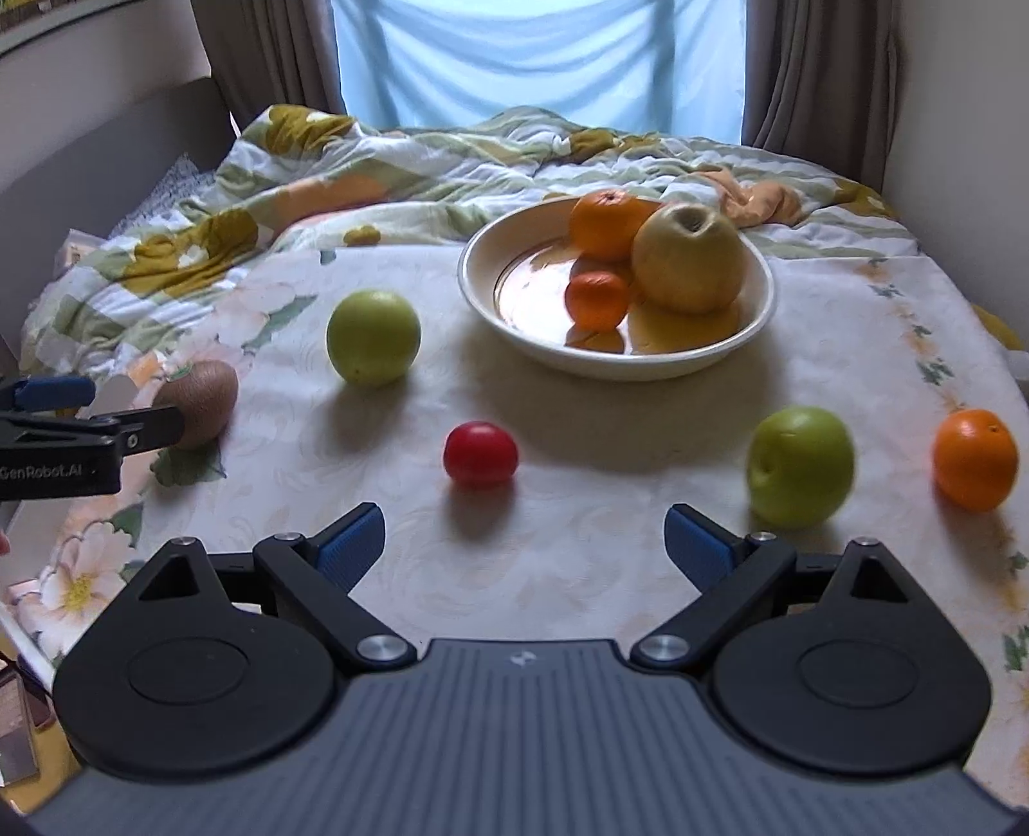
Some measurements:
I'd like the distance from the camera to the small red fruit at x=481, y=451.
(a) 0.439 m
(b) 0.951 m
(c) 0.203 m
(c) 0.203 m
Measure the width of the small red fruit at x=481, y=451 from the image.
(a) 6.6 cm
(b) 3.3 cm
(b) 3.3 cm
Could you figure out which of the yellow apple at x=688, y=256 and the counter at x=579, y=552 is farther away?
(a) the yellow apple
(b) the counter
(a) the yellow apple
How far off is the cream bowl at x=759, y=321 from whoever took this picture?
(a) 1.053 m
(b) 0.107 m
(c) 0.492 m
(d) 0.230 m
(d) 0.230 m
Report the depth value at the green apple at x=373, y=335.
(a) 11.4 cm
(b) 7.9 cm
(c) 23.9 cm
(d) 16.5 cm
(c) 23.9 cm
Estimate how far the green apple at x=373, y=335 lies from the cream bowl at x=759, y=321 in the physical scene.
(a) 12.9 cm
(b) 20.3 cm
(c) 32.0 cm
(b) 20.3 cm
